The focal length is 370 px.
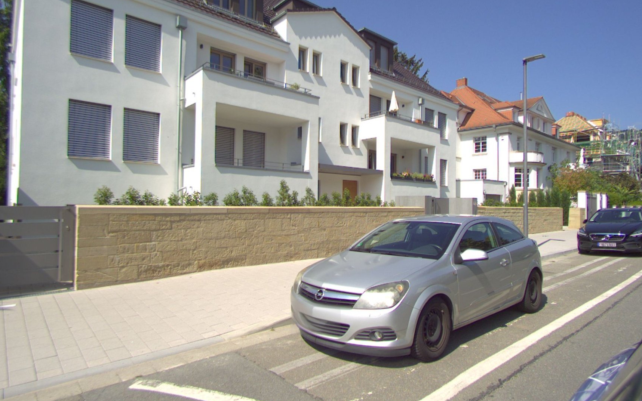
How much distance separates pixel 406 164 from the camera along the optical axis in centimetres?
2257

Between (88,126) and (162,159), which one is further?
(162,159)

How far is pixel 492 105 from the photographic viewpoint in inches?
1473

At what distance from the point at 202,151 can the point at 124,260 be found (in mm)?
6139

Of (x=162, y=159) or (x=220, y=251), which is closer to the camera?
(x=220, y=251)

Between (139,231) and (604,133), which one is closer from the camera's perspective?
(139,231)

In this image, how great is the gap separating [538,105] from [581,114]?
2378 centimetres

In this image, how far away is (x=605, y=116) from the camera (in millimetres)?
59803

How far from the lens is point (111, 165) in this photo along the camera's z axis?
11.4 meters

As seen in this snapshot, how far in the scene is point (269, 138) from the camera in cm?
1593

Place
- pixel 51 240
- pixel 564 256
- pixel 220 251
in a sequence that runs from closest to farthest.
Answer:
pixel 51 240
pixel 220 251
pixel 564 256

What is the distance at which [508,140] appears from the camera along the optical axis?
33812mm

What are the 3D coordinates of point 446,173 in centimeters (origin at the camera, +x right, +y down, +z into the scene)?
(827, -169, 2496)

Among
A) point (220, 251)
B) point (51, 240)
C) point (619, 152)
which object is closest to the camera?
point (51, 240)

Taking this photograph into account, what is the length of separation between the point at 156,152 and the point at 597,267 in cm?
1316

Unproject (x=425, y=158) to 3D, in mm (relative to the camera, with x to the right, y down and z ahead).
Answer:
(6349, -2488, 23015)

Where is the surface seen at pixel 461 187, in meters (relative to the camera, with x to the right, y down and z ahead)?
(9.77, -0.86, 26.48)

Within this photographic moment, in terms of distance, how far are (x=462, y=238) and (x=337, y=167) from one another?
11.6m

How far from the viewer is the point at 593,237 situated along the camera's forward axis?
12141mm

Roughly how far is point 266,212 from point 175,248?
84.2 inches

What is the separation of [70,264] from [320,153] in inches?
491

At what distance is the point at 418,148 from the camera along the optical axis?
73.9ft

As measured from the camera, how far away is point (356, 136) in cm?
1919
